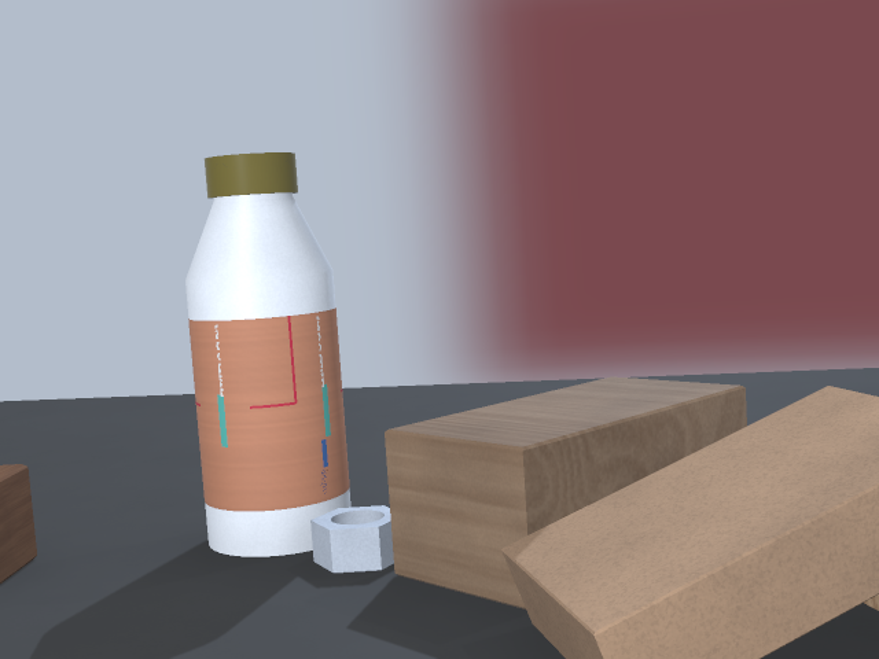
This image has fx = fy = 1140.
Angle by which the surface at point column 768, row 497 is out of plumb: 71 deg
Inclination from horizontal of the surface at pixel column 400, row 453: 90 deg
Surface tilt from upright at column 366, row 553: 0 deg
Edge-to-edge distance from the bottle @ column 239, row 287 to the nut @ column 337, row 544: 0.3 inches
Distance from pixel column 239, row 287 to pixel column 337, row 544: 3.4 inches
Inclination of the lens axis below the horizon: 6 deg
